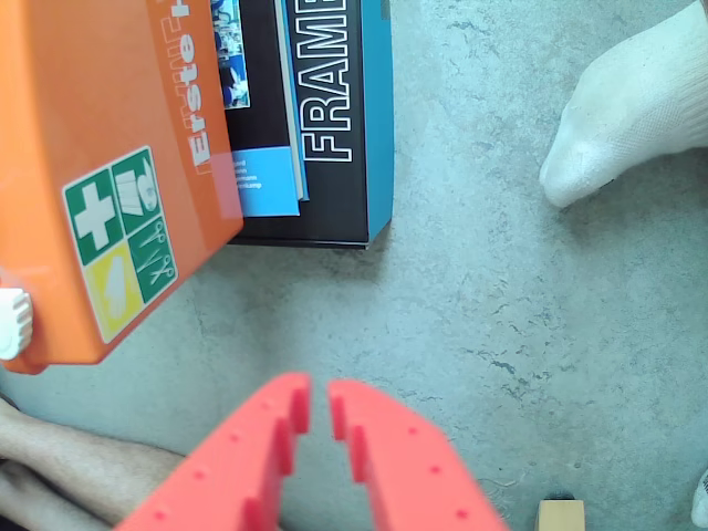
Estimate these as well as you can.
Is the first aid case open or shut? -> Shut
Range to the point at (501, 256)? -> 26.8 centimetres.
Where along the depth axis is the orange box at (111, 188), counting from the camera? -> 14.8 centimetres.
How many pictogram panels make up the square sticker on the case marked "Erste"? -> Four panels
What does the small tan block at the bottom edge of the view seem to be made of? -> Wood
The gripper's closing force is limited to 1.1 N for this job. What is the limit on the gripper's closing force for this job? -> The gripper's closing force is limited to 1.1 N.
